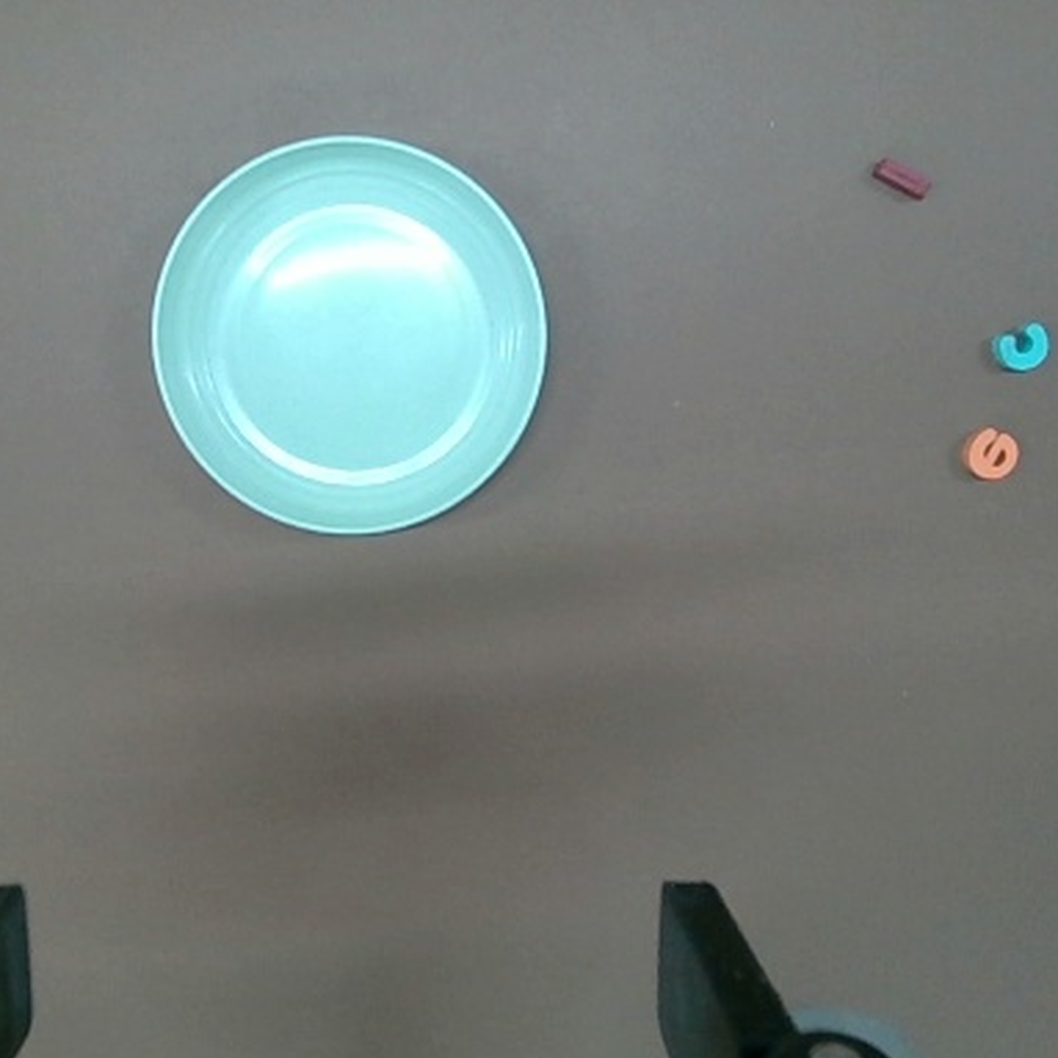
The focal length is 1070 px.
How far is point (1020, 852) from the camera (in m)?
0.592
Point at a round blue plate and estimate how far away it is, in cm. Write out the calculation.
Pixel: (346, 302)
Edge pixels: (153, 335), (545, 335)
Apparent span = 545 - 153 = 392 px
Real span: about 19.7 cm
Distance from the camera = focal length * real span / apparent span = 1070 * 19.7 / 392 = 53.8 cm
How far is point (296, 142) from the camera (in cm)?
54.5
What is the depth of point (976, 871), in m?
0.594
